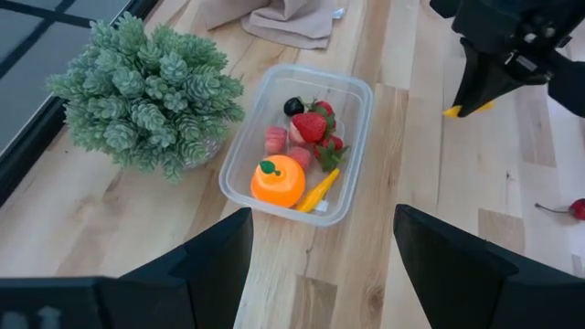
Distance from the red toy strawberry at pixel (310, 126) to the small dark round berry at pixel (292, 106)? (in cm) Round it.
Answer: 5
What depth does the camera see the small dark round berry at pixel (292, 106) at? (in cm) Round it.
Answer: 35
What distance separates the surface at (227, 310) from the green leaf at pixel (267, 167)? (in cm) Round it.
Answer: 21
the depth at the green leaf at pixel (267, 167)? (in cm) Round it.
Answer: 28
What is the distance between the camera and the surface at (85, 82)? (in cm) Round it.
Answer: 22
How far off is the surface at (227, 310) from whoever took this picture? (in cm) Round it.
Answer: 8
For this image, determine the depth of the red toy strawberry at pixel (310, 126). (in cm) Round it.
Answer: 31
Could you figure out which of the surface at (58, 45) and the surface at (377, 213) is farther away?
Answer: surface at (58, 45)
